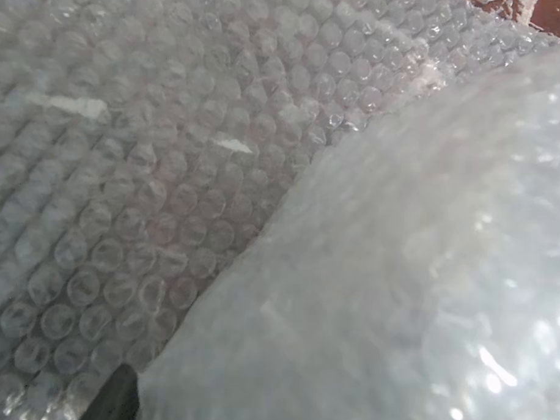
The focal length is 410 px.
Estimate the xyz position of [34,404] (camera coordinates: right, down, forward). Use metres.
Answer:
(-0.070, 0.051, 0.119)

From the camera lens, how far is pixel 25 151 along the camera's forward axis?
4.39 inches

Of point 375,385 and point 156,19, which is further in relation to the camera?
point 156,19

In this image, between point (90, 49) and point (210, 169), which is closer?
point (90, 49)

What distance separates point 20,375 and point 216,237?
0.219 ft

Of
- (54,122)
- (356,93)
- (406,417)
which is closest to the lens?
(406,417)

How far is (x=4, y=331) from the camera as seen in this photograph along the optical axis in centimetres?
11.4

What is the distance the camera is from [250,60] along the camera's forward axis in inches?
5.57

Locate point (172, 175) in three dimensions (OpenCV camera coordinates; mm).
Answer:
(-36, -11, 132)

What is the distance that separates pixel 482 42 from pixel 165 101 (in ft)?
0.512

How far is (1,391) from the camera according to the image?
115 millimetres

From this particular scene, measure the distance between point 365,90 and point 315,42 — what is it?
0.028 metres

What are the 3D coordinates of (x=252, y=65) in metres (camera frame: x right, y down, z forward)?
(-0.010, -0.049, 0.142)

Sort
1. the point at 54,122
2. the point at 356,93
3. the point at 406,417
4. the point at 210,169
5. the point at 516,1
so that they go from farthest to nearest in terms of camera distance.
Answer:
the point at 516,1 > the point at 356,93 > the point at 210,169 > the point at 54,122 > the point at 406,417

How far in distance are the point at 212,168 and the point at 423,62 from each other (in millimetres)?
107

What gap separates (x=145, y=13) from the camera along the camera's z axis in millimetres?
123

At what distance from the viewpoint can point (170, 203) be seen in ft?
0.435

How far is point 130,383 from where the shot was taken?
9.1 centimetres

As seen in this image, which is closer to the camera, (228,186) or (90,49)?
(90,49)

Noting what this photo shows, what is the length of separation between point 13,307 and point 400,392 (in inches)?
4.18

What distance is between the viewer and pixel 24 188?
0.368 ft

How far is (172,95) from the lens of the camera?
0.425 ft

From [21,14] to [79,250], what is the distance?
2.65 inches
